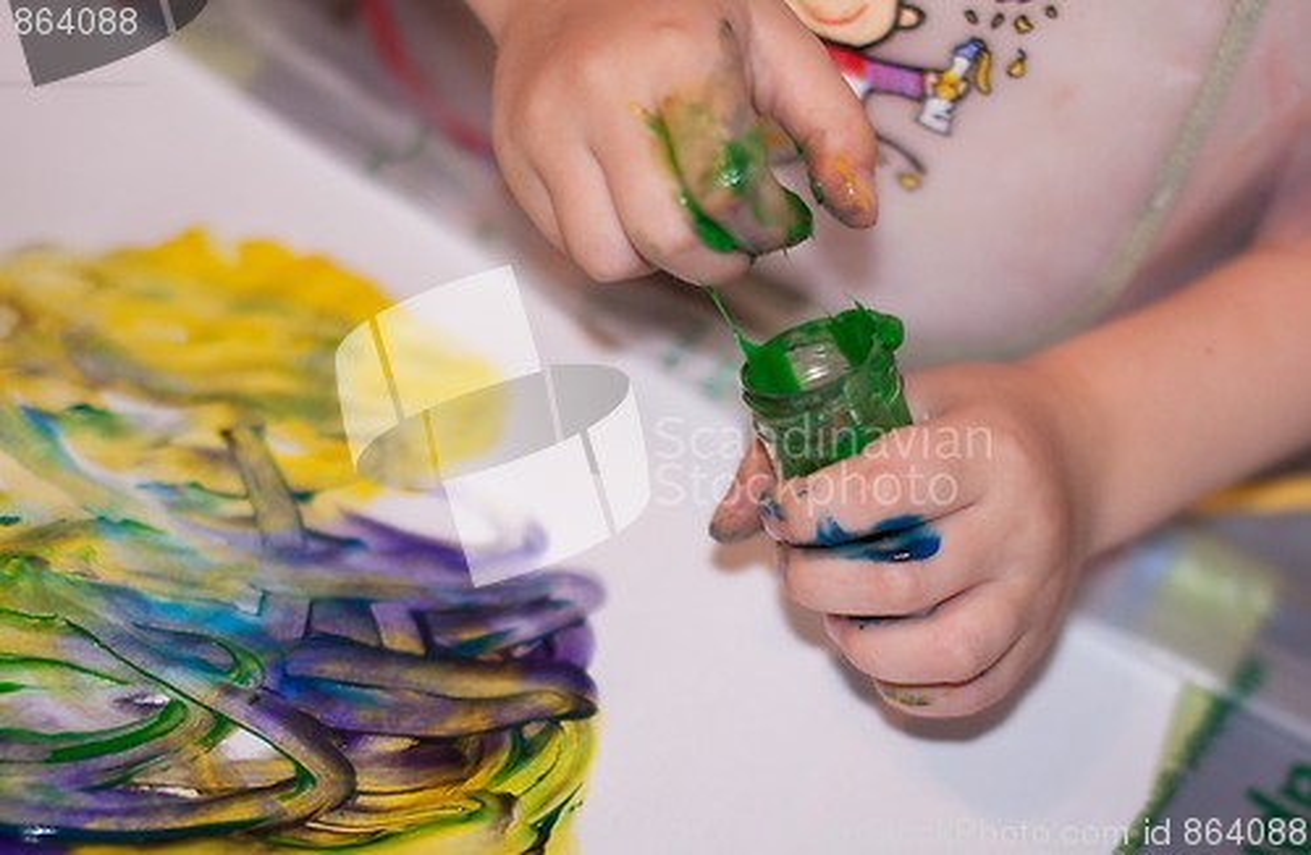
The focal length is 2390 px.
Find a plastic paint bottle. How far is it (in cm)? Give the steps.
Location: (824, 389)
Edges: (761, 439), (900, 326)
Size in the image = sqrt((900 - 761)^2 + (439 - 326)^2) = 179 px
Actual size: about 3.7 cm
Depth = focal length * actual size / size in the image = 2390 * 3.7 / 179 = 49.4 cm
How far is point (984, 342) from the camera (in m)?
0.649
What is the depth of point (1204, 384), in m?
0.584
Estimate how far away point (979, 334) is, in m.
0.648
